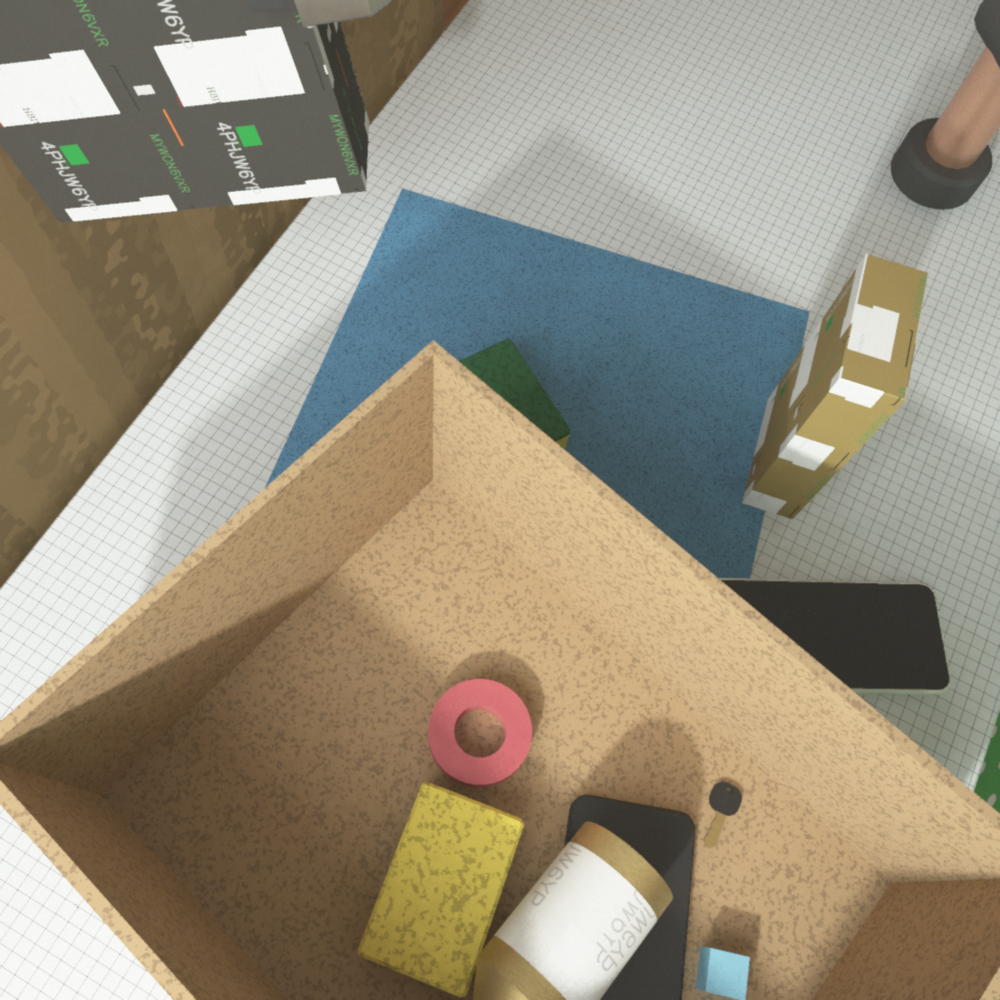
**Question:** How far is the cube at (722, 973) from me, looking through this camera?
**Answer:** About 0.539 m from the camera.

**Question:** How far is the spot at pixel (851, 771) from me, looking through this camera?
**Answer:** About 0.510 m from the camera.

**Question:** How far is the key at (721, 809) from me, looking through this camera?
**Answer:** About 0.592 m from the camera.

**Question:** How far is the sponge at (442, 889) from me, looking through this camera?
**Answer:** About 0.535 m from the camera.

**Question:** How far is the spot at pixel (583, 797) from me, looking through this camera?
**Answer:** About 0.585 m from the camera.

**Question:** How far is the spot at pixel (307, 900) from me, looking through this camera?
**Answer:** About 0.560 m from the camera.

